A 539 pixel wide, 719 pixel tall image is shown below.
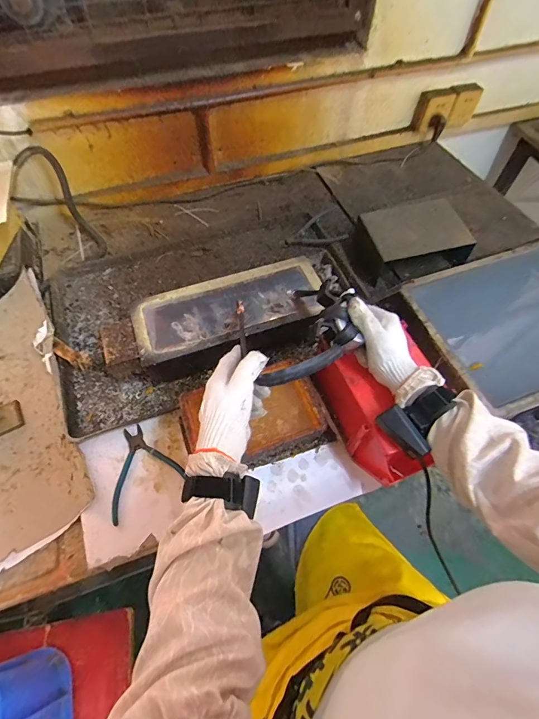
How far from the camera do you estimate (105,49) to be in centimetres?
69.2

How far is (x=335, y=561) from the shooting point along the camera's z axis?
0.56m

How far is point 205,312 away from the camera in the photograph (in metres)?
0.63

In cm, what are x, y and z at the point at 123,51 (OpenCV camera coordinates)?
(-28.7, -60.3, 70.3)

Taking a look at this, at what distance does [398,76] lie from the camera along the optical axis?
3.239 feet

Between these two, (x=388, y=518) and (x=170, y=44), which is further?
(x=388, y=518)

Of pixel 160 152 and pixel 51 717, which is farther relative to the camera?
pixel 160 152

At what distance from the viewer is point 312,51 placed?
84.4 cm

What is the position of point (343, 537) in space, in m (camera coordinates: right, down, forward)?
(0.119, 0.286, 0.578)

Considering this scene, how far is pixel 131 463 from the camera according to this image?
1.892ft

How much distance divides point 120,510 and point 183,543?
0.942ft

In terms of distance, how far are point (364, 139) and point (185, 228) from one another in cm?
64.9

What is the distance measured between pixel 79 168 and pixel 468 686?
106.1cm

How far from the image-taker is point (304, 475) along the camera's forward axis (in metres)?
0.57

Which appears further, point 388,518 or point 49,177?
point 388,518

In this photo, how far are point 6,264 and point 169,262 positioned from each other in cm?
33.7

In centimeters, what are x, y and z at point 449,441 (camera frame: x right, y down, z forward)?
(21.7, 9.9, 43.3)

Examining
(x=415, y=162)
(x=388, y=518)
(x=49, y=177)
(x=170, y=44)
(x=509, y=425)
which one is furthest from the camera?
(x=388, y=518)

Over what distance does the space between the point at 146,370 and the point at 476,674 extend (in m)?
0.57

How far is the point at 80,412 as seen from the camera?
61.8cm

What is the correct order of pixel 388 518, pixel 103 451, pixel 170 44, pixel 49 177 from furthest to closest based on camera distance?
pixel 388 518
pixel 49 177
pixel 170 44
pixel 103 451

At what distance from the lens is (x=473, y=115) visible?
1199 millimetres

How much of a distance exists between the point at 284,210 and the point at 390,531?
1.19 m
